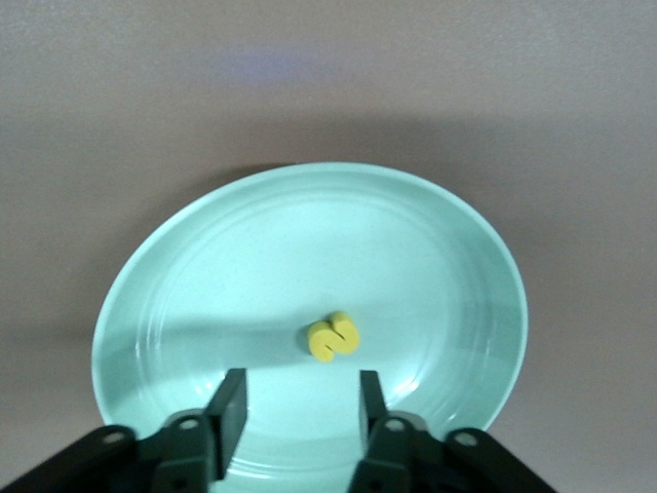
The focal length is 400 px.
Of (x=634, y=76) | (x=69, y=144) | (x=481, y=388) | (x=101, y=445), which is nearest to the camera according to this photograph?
(x=101, y=445)

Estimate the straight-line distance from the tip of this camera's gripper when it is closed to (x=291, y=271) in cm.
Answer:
5.3

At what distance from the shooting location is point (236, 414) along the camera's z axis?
14.4 cm

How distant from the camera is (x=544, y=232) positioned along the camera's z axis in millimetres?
205

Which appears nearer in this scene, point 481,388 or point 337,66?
point 337,66

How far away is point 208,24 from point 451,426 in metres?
0.229

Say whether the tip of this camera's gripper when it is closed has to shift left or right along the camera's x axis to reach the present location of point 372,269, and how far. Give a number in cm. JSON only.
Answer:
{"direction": "right", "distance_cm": 3.0}

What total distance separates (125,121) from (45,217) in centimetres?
5.3

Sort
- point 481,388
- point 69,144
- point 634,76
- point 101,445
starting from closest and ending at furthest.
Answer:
1. point 101,445
2. point 69,144
3. point 634,76
4. point 481,388

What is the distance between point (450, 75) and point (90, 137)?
14.8 cm

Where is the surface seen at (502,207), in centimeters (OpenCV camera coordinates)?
(8.4, -2.0, 19.5)

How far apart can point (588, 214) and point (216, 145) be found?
188mm

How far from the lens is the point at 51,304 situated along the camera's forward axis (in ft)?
0.578

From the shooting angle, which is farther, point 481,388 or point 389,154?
point 481,388

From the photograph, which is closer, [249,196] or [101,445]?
[101,445]

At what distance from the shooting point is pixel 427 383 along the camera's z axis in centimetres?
22.2

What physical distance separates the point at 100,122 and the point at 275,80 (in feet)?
0.229

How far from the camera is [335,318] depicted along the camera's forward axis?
0.639ft

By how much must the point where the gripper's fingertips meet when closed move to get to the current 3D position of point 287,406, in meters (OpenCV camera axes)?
(-0.012, 0.025, 0.050)

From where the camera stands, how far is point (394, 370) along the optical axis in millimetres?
216

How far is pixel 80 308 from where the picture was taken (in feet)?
0.588

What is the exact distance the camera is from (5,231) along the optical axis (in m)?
0.162

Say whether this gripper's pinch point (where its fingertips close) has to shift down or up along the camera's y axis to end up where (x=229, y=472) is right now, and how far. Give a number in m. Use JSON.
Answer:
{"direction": "down", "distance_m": 0.064}

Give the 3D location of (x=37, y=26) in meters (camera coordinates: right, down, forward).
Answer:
(-0.102, -0.077, 0.138)

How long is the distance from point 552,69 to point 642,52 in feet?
0.142

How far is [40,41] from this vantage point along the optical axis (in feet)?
0.458

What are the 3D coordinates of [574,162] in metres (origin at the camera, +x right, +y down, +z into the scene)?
(0.119, -0.042, 0.192)
